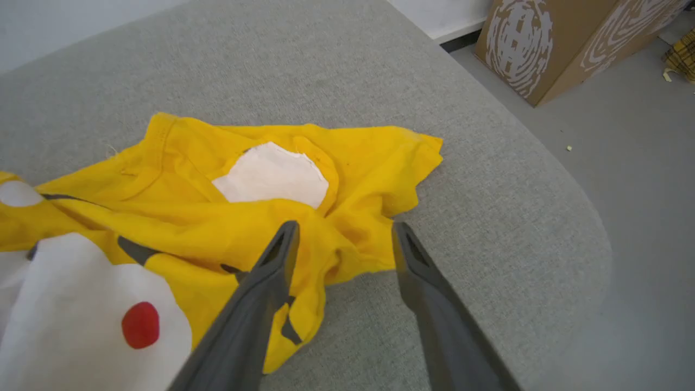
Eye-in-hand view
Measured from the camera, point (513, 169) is 19.6 cm away.
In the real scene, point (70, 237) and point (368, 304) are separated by 16.0 cm, point to point.
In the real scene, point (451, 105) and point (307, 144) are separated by 12.8 cm, point to point.
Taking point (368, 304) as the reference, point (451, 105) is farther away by 6.7 cm.
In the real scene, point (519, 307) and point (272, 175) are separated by 17.3 cm, point to point.
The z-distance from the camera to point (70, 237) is 12.9 cm.
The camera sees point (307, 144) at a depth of 18.8 cm.
